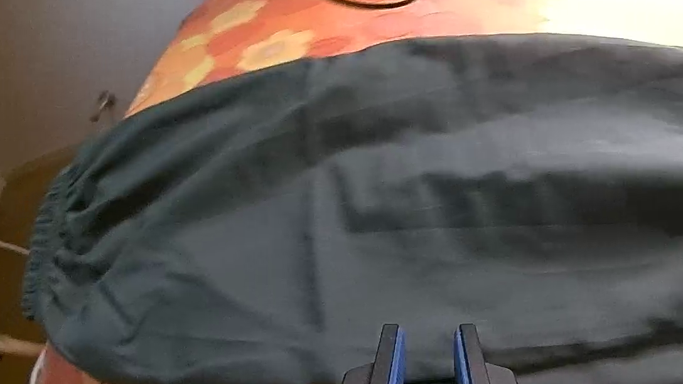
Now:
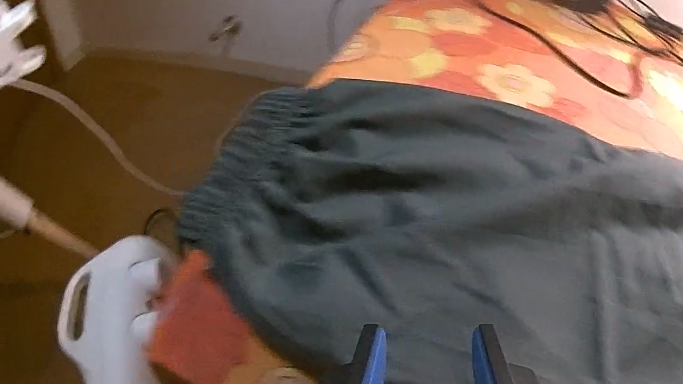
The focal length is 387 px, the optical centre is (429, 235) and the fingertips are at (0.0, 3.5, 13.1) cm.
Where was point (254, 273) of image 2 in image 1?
[63, 324]
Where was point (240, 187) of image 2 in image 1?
[47, 262]
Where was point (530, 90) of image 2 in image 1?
[285, 50]
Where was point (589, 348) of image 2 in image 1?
[304, 292]
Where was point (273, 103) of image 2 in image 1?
[56, 185]
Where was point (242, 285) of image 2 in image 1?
[54, 335]
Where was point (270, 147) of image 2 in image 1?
[56, 222]
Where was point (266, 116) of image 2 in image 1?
[51, 199]
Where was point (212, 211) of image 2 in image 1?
[34, 290]
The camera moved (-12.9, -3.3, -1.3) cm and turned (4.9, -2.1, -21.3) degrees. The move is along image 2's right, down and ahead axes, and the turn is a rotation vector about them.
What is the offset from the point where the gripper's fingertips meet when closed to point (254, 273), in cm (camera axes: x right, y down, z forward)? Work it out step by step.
Match in image 1: (63, 324)
Lens distortion: too large to triangulate
Depth ≈ 15.3 cm
Right of the camera ≈ -7.5 cm
Down from the camera ≈ 1.6 cm
From the fingertips = (right, down, depth) − fingertips = (-7.5, 1.6, 15.3) − (0.0, 3.5, 13.1) = (-7.5, -1.9, 2.2) cm
If I closed now, would that point be between the fingertips? no
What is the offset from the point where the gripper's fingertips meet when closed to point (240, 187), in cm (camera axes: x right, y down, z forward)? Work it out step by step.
Match in image 1: (47, 262)
Lens distortion: too large to triangulate
Depth ≈ 17.0 cm
Right of the camera ≈ -9.2 cm
Down from the camera ≈ -2.3 cm
From the fingertips = (right, down, depth) − fingertips = (-9.2, -2.3, 17.0) − (0.0, 3.5, 13.1) = (-9.2, -5.8, 3.9) cm
If I closed now, would that point be between the fingertips? no
